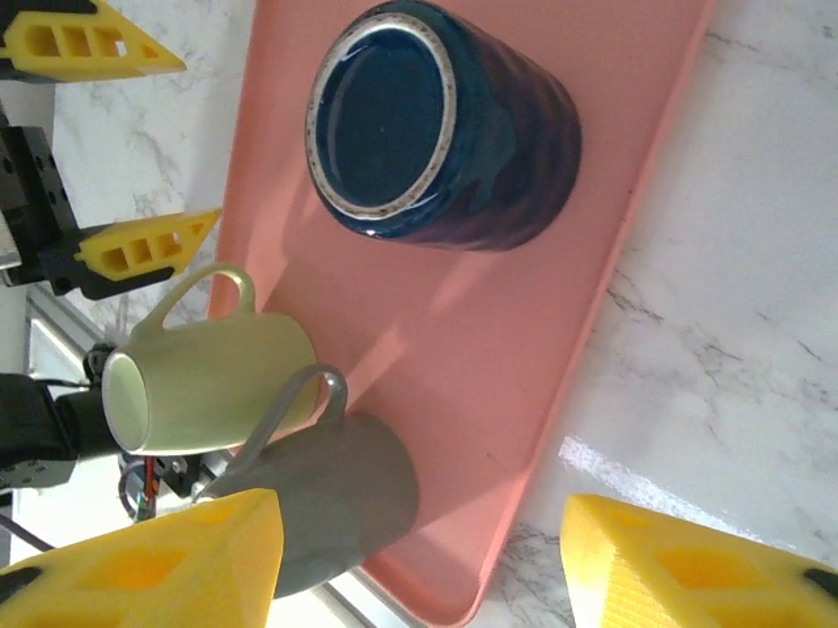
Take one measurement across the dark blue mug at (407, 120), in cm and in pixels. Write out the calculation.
Physical span: about 11.2 cm
Edges: (309, 107), (580, 145)
Span in pixels = sqrt((580 - 309)^2 + (145 - 107)^2) = 274 px
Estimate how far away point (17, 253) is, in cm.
22.1
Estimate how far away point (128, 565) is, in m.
0.071
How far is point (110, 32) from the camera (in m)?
0.213
